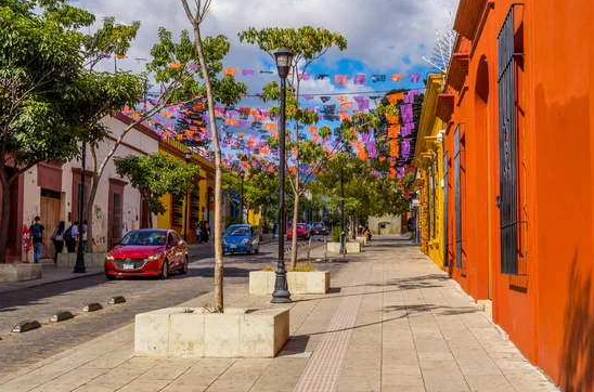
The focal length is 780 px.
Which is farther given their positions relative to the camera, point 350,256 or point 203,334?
point 350,256

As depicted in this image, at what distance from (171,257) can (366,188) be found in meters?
32.1

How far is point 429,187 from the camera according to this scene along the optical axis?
35817 mm

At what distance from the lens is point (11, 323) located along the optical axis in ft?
43.0

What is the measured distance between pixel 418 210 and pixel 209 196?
701 inches

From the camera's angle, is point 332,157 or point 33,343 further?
point 332,157

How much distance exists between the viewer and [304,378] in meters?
8.04

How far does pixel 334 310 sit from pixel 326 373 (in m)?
6.24

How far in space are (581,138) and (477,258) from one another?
8822 millimetres

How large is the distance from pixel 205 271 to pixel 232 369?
18114 millimetres

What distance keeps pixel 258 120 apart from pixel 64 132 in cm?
1678

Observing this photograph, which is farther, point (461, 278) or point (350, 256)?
point (350, 256)

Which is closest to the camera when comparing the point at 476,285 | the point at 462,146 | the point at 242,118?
the point at 476,285

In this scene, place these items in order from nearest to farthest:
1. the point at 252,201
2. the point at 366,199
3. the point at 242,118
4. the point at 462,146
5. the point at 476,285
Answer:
the point at 476,285
the point at 462,146
the point at 242,118
the point at 366,199
the point at 252,201

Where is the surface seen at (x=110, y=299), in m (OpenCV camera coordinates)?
(-4.03, 2.23, 16.92)

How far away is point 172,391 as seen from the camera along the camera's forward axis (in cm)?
734

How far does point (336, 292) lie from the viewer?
59.7ft

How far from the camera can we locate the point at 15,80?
20592 millimetres

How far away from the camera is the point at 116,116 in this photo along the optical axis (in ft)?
127

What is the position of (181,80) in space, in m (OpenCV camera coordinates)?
(-4.17, -4.17, 28.32)

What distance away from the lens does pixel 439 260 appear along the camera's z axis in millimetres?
28898

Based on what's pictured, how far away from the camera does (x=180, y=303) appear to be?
16.0 m

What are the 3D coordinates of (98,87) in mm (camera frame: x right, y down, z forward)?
(-5801, -3177, 22866)
